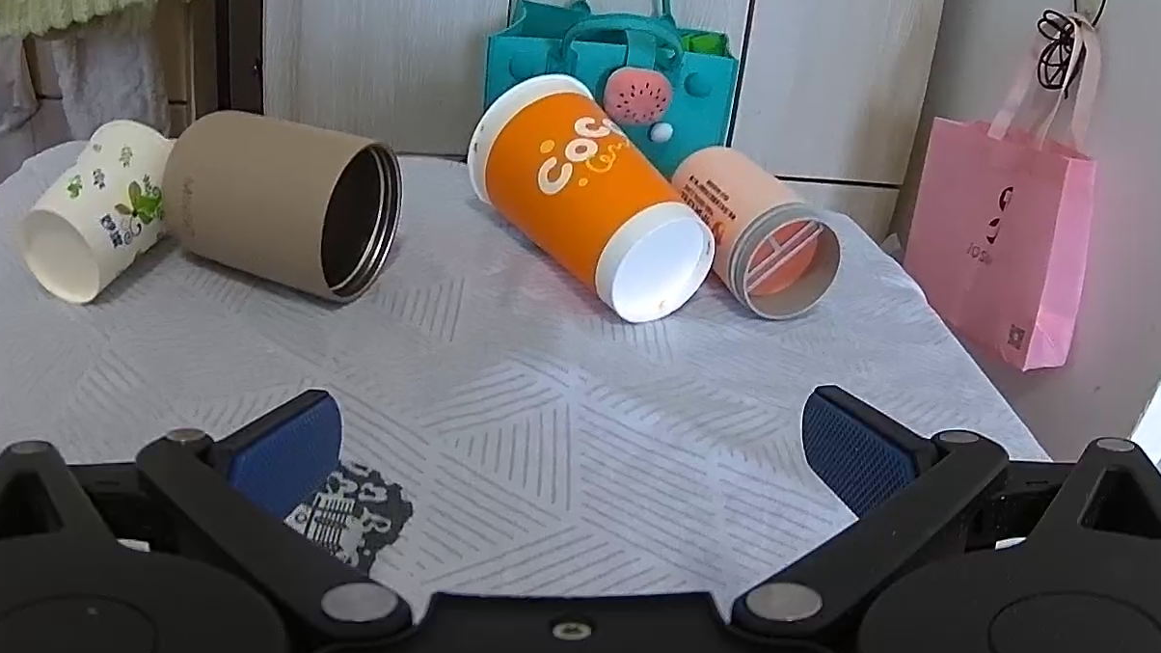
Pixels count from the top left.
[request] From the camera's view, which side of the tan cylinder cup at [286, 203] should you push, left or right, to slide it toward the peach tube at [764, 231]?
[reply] left
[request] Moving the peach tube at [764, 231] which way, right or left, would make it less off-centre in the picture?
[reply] left
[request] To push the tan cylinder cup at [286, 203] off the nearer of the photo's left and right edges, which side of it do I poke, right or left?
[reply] right
